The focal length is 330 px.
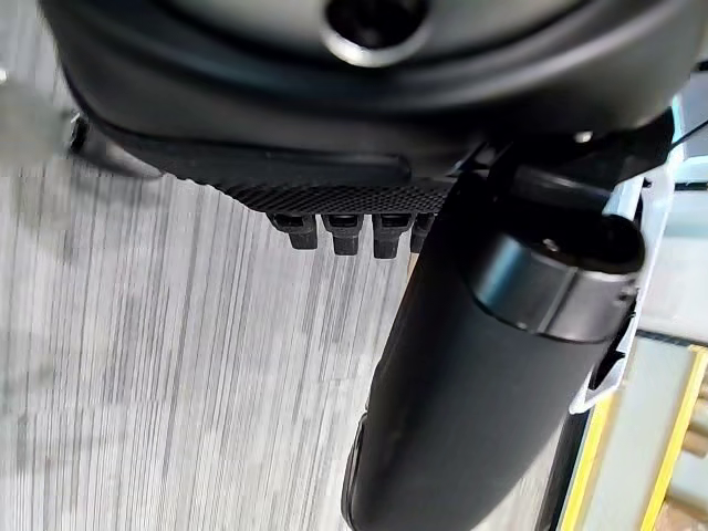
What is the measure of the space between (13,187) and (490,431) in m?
0.652

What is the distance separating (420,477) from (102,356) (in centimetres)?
66.7

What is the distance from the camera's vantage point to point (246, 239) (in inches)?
26.21

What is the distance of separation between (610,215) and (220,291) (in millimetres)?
681

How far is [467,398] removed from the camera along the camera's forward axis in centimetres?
6.2

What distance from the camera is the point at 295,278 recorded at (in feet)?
2.489

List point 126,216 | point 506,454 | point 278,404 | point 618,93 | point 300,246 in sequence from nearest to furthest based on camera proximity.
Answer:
point 618,93 < point 506,454 < point 300,246 < point 126,216 < point 278,404

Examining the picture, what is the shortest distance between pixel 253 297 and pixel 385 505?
667 millimetres

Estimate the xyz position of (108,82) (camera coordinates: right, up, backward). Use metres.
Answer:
(-0.035, 0.026, -0.045)

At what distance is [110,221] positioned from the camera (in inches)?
20.70

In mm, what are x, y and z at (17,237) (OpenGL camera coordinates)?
(-491, 59, -462)

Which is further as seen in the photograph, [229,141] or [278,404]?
[278,404]

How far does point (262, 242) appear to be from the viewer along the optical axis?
68.8 centimetres

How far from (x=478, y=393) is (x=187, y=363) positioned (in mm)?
703

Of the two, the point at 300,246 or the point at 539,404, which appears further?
the point at 300,246

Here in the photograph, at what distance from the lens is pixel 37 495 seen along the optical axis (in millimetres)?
536

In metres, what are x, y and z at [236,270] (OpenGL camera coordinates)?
(-0.266, 0.018, -0.664)

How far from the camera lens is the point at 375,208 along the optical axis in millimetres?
93

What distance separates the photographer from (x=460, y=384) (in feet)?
0.201

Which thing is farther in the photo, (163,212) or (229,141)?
(163,212)

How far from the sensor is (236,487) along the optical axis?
770 millimetres

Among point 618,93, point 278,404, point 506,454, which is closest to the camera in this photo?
point 618,93
